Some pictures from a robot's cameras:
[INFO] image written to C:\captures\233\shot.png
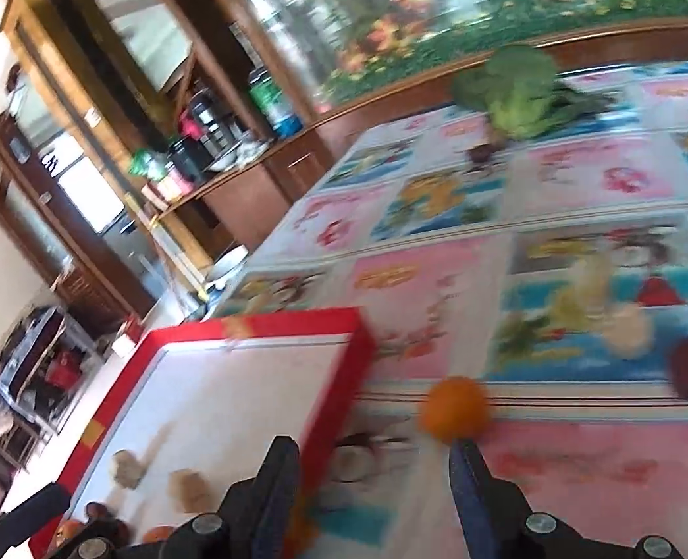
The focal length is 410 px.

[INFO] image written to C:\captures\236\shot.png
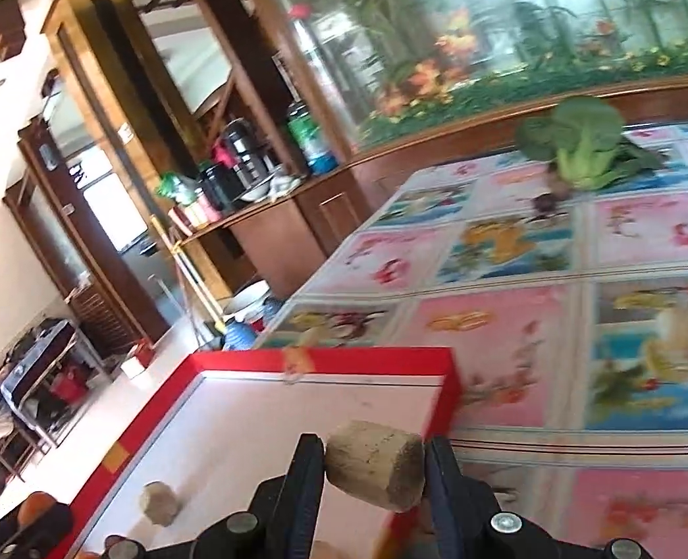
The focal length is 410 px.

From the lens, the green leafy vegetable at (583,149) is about 0.341m away.
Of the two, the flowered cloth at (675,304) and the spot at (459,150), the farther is the spot at (459,150).
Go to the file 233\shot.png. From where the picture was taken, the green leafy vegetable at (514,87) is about 0.346m away.
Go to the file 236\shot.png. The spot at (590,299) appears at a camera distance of 0.227m.
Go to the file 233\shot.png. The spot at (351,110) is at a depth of 1.311m.
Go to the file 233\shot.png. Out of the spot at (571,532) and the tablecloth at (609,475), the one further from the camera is the tablecloth at (609,475).
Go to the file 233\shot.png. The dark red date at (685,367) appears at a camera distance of 0.123m.
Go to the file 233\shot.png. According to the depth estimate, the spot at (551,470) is 0.129m from the camera.
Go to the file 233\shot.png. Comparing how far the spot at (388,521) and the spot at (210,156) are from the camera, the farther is the spot at (210,156).
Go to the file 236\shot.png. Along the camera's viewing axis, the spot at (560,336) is 0.215m out.
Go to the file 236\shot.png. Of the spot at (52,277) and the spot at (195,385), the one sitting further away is the spot at (52,277).
